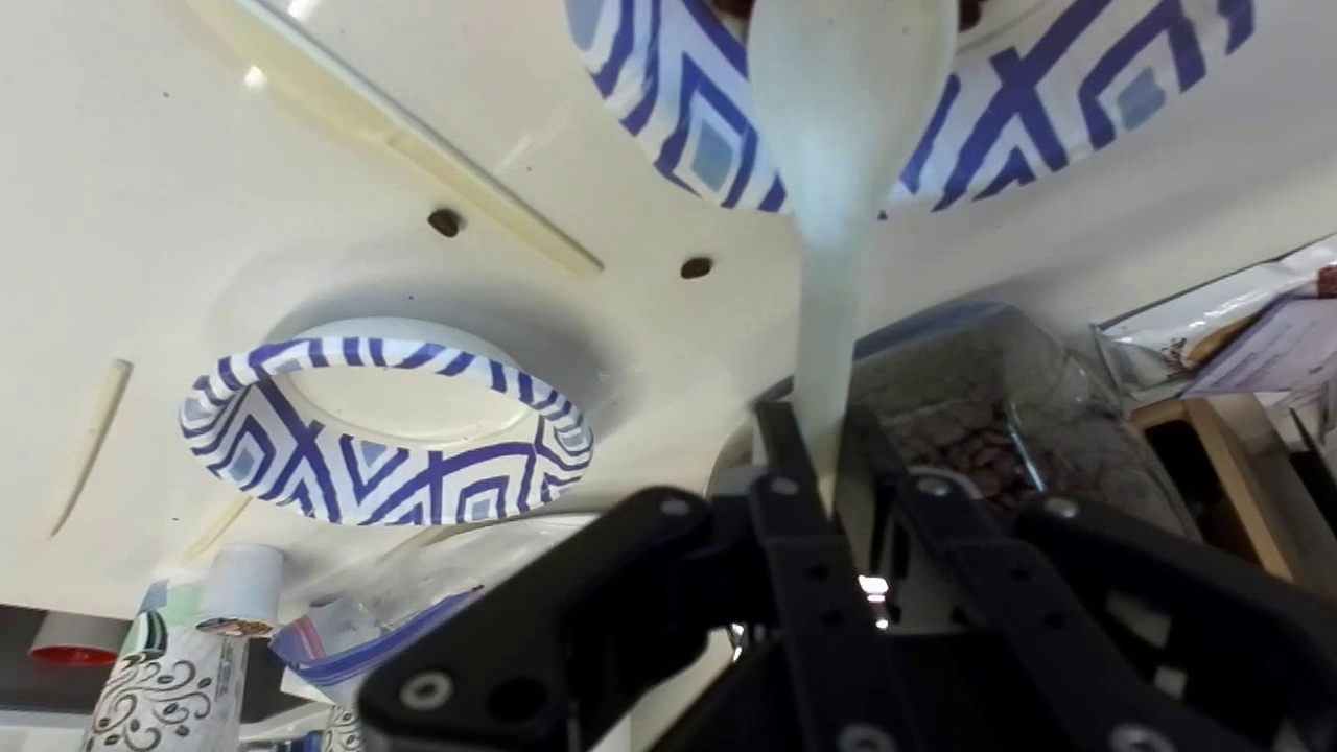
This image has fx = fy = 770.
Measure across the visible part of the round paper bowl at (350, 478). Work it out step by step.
Real size ≈ 14.6 cm
Edges: (182, 430), (589, 430)
Size in pixels = 589 - 182 = 407 px
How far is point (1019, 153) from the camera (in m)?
0.194
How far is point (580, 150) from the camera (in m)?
0.225
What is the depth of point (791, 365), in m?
0.334
